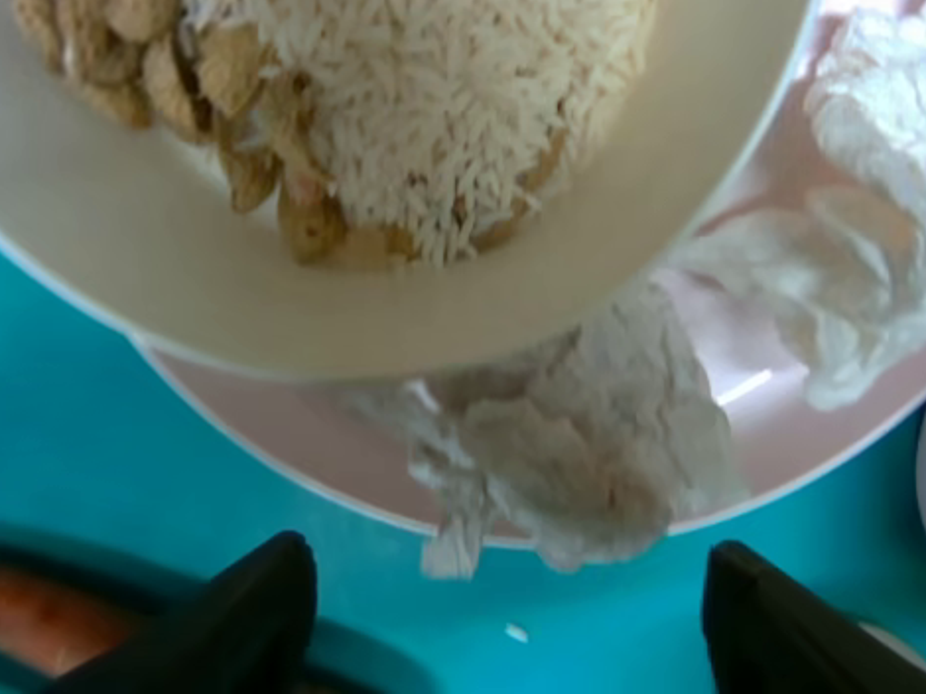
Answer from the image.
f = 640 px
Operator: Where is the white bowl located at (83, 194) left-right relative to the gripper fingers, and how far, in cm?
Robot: left by 6.2 cm
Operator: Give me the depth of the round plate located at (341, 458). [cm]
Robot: ~12.5 cm
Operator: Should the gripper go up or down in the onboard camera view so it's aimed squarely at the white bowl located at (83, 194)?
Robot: up
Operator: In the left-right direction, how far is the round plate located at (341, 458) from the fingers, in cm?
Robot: left by 3.2 cm
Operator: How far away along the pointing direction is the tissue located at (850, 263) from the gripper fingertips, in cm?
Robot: ~4.0 cm
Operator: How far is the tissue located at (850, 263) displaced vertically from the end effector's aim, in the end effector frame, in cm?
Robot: up by 3.4 cm
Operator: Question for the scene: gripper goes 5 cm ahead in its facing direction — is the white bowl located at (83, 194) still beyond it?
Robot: nope
